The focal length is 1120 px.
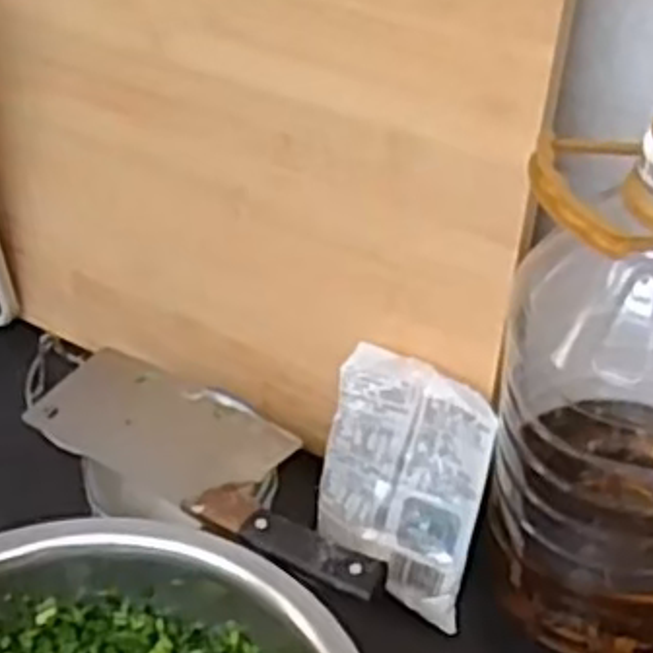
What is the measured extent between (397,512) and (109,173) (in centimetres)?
32.4

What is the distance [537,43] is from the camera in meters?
0.604

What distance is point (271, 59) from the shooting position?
0.700 meters

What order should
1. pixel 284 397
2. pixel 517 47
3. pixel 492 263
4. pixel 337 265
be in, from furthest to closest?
pixel 284 397 > pixel 337 265 > pixel 492 263 > pixel 517 47

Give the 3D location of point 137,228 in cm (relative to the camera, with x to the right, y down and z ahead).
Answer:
(-14.1, -7.3, 83.2)

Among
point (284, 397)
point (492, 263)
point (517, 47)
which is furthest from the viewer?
point (284, 397)

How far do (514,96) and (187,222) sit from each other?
0.908ft

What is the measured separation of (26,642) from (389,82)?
406mm

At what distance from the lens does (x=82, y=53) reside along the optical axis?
78.0cm

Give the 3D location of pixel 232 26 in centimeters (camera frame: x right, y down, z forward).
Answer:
(-5.9, -18.7, 70.8)

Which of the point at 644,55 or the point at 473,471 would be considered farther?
the point at 473,471

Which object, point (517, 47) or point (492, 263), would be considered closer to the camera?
point (517, 47)

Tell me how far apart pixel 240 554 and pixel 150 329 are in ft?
0.888

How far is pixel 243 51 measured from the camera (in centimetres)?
71.1

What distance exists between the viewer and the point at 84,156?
32.54 inches

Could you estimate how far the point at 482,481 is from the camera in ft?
2.277

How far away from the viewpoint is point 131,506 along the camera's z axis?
0.725m

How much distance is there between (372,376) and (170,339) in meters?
0.207

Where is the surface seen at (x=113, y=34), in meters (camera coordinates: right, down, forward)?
(-0.143, -0.196, 0.758)

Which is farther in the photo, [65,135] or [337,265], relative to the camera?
[65,135]

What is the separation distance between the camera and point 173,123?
30.22 inches

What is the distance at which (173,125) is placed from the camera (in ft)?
2.521

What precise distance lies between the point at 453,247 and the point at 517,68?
0.378ft
